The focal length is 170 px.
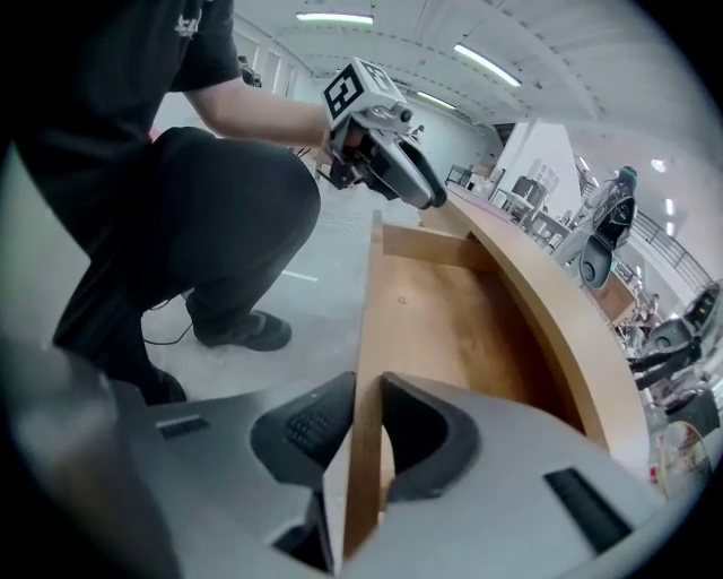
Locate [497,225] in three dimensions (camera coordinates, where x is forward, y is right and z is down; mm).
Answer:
(356, 328, -152)

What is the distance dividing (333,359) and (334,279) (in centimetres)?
34.3

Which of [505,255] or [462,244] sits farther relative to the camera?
[462,244]

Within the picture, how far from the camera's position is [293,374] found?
42.5 cm

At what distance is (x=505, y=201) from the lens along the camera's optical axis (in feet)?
9.670

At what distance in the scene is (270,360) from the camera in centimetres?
43.3

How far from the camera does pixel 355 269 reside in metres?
0.802

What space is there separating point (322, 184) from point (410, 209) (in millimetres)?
1024

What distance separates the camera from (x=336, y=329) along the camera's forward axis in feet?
1.842

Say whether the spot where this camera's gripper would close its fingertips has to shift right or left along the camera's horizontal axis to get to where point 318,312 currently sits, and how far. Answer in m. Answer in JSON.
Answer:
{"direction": "left", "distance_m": 0.173}

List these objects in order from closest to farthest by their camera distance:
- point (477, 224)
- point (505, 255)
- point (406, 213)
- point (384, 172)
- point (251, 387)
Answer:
point (384, 172) → point (505, 255) → point (477, 224) → point (251, 387) → point (406, 213)

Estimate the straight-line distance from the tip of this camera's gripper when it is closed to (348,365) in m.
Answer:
0.427

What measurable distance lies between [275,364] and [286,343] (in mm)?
72

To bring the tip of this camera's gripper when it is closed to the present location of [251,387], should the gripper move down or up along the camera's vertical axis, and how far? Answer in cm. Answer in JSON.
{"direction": "down", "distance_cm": 22.2}

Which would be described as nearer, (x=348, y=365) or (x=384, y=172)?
(x=384, y=172)

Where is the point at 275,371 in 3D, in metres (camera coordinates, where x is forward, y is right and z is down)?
(0.415, -0.264, 0.243)

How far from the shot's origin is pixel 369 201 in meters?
1.600

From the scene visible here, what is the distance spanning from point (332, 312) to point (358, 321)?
0.328ft

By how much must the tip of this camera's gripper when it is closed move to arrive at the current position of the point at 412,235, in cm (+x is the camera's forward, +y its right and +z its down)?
(18.1, 8.6, -14.1)

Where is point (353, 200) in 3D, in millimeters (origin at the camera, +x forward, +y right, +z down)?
(1497, -143, -799)

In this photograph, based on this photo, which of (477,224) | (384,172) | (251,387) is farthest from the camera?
(251,387)

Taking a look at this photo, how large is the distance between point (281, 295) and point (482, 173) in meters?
5.427

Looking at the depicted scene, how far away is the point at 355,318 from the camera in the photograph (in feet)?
2.011

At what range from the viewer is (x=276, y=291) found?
601 millimetres

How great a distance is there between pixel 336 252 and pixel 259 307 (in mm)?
458

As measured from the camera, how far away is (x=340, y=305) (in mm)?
634

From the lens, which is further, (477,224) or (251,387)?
(251,387)
